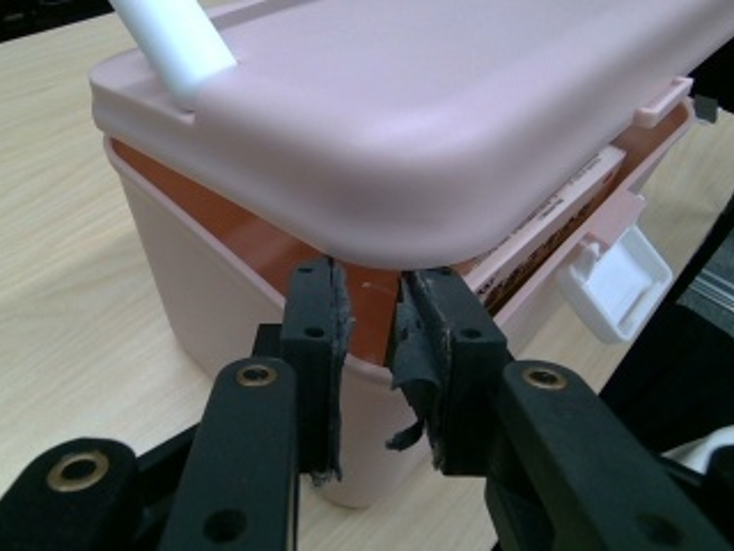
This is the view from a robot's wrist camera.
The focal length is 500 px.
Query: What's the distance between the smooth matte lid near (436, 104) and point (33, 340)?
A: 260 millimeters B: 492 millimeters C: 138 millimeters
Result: A
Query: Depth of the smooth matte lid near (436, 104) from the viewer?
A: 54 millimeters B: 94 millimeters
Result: B
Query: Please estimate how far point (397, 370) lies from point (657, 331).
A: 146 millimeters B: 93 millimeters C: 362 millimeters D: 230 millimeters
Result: C
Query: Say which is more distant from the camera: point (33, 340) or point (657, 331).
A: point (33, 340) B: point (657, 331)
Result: B
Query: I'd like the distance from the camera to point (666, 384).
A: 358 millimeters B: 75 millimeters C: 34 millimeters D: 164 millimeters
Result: A
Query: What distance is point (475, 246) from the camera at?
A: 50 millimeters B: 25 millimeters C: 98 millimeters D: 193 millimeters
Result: C
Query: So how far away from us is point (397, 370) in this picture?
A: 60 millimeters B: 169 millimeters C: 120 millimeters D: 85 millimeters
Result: D
